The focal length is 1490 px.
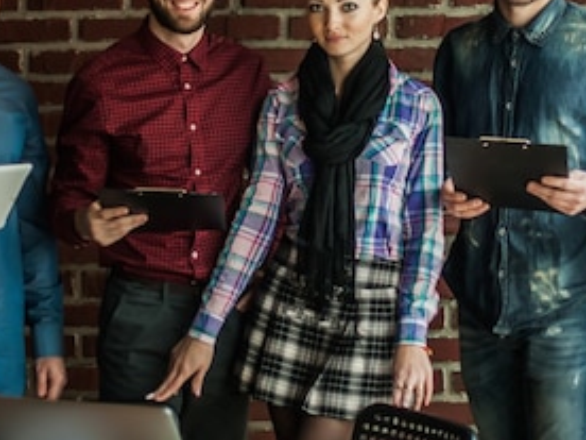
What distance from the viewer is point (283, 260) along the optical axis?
326 centimetres

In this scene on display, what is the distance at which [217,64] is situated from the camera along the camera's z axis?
3461 millimetres

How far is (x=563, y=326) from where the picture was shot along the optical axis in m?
3.20

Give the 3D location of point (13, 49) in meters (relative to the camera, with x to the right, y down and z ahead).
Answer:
(-0.78, -0.47, 4.18)

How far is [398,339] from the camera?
3170mm

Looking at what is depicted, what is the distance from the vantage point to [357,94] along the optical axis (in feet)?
10.4

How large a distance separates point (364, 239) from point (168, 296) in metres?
0.52

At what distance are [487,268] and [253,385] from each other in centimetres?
57

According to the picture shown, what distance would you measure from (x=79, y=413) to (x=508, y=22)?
1.39m

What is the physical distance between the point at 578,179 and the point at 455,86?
0.44 meters

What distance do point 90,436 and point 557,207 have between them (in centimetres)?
113

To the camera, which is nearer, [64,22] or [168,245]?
[168,245]

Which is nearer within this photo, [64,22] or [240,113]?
[240,113]

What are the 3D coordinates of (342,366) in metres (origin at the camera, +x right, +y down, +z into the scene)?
(0.11, 0.31, 3.18)

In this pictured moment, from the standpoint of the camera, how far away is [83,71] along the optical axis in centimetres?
348

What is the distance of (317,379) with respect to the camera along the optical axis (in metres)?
3.19

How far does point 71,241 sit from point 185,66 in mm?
475

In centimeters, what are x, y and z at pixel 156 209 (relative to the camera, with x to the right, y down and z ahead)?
(-29, -2, 317)

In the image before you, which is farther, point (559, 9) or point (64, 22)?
point (64, 22)

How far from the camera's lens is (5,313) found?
337cm

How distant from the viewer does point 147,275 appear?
3417mm
